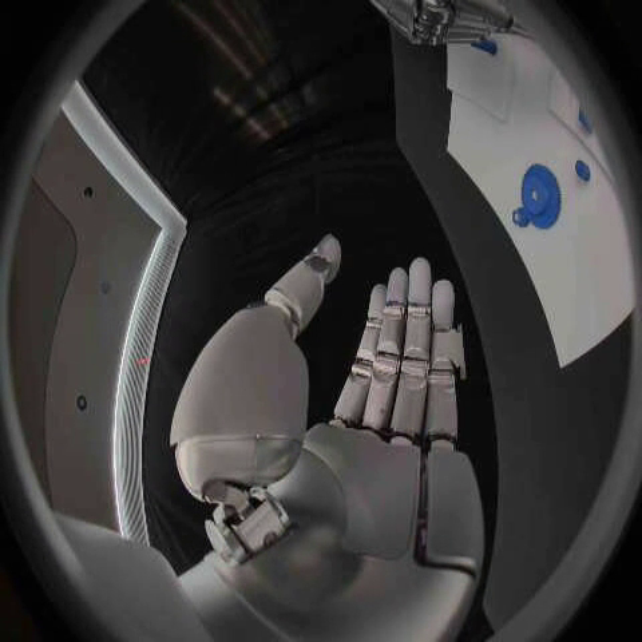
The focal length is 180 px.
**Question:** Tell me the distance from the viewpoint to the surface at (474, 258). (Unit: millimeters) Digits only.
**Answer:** 280

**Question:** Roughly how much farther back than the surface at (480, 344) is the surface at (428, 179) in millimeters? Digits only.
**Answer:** 115

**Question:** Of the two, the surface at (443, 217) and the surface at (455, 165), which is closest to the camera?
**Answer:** surface at (455, 165)

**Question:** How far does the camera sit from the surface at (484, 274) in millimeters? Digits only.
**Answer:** 252

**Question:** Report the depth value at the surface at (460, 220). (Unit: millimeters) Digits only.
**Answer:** 299

